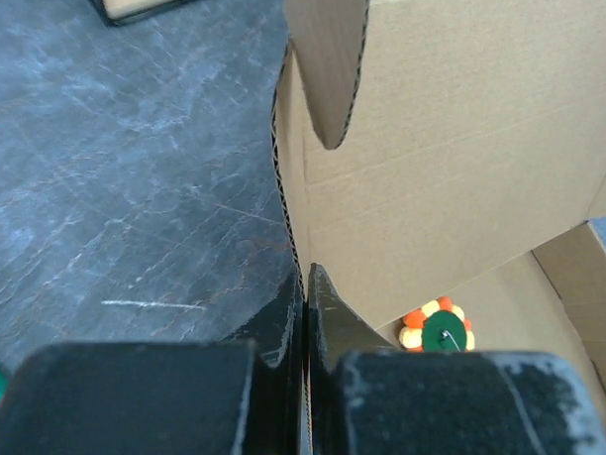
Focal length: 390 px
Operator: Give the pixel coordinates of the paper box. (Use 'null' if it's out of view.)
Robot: column 454, row 166
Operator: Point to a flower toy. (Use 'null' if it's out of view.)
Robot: column 437, row 326
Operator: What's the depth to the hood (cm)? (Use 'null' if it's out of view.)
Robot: null
